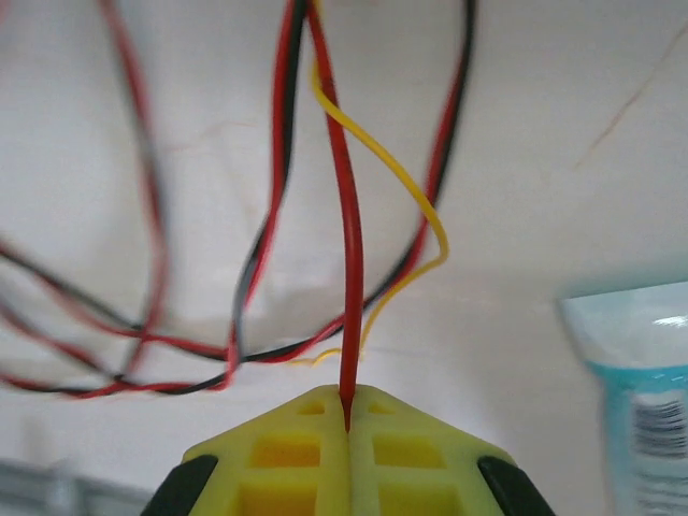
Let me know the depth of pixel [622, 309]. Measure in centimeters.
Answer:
14.6
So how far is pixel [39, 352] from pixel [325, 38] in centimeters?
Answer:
23.9
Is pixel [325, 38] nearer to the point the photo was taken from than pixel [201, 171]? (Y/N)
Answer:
Y
